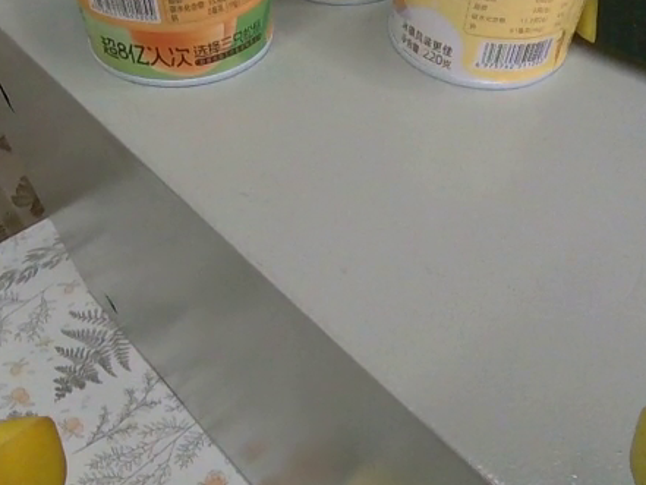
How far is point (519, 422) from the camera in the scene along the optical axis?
0.136 m

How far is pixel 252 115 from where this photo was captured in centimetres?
20.4

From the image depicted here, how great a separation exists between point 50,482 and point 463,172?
14.5 centimetres

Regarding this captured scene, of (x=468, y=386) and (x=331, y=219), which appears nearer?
(x=468, y=386)

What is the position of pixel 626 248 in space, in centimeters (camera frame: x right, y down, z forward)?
(9.2, 0.2, 16.9)

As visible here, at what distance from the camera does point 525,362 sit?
14.6cm

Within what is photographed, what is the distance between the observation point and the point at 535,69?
8.44 inches

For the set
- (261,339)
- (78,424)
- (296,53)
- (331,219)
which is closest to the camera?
(331,219)

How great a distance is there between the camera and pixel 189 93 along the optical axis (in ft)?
0.693

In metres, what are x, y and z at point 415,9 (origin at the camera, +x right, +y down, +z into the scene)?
(0.034, -0.087, 0.209)

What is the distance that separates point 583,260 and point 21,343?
0.518 m

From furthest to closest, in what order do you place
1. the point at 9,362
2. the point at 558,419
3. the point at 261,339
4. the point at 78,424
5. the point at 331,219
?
the point at 9,362 > the point at 78,424 > the point at 261,339 > the point at 331,219 > the point at 558,419

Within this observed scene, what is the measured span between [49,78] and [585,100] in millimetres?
207

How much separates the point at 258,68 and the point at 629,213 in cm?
14.3

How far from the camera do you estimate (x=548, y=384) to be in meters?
0.142

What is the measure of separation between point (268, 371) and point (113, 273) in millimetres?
196

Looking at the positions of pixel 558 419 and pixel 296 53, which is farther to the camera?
pixel 296 53

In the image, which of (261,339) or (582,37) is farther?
(582,37)

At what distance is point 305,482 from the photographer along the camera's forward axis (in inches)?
11.00

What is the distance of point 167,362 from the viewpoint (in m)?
0.416

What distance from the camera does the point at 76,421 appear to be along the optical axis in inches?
19.23

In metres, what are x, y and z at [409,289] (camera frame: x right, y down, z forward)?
(0.024, 0.013, 0.159)

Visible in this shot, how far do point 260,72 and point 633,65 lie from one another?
5.98 inches
